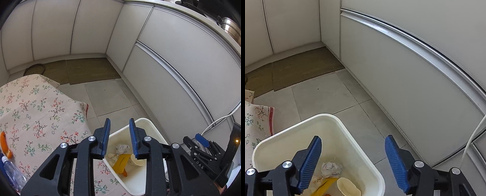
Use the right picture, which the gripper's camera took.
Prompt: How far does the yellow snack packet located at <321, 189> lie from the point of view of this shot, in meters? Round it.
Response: 0.32

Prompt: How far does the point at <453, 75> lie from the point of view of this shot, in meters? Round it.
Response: 0.24

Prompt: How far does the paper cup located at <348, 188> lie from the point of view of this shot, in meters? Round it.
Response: 0.33

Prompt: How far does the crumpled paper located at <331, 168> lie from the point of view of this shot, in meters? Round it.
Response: 0.37

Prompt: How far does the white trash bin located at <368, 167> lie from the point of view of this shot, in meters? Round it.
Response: 0.22

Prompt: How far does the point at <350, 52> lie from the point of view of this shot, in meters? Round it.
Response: 0.63

